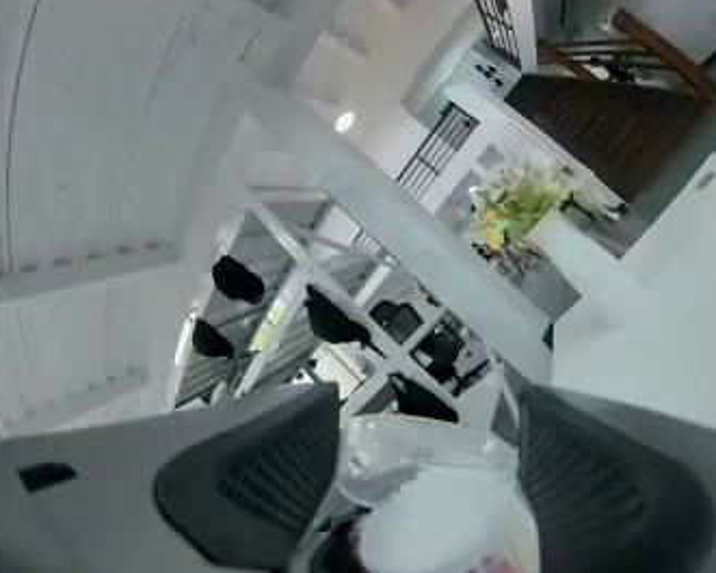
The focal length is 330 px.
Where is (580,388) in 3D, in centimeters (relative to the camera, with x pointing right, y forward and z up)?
(35.2, 45.4, -18.0)

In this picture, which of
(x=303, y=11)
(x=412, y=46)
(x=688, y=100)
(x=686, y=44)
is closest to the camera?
(x=303, y=11)

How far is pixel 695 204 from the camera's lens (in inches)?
16.86

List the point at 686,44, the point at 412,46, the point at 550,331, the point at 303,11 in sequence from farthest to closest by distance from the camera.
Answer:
the point at 412,46, the point at 686,44, the point at 303,11, the point at 550,331

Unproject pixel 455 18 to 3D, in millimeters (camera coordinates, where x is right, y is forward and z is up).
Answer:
(1774, 5093, 5440)

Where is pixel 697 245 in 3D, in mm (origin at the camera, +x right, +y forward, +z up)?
(554, 361, 47)

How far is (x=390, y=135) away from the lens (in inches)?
269.97

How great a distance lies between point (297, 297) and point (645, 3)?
5.340 m

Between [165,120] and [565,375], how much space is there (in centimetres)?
230.9

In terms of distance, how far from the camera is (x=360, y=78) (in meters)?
6.037

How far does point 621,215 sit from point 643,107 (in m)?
1.356

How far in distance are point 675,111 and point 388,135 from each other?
579.6 centimetres

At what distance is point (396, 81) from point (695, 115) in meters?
5.818

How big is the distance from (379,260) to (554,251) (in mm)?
1067

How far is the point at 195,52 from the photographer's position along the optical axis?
1.535 metres

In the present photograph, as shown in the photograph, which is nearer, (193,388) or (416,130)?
(193,388)

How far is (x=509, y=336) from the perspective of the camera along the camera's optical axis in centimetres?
131.0

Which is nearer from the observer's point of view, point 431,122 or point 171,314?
point 171,314

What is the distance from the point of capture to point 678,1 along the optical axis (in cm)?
171.9

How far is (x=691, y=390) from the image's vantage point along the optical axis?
0.234 m

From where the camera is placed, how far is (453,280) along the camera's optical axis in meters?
1.386

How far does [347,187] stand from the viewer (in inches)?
61.41
